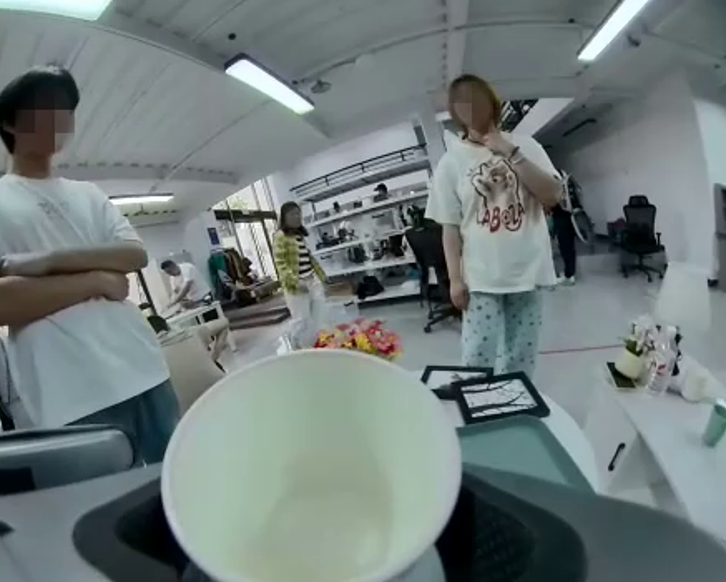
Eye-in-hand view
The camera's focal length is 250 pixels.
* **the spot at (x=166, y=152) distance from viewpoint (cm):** 245
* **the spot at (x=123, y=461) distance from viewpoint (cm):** 6
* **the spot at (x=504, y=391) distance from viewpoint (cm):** 42
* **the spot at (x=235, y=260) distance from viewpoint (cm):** 488
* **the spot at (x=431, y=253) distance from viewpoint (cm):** 224
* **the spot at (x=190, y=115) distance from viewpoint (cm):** 207
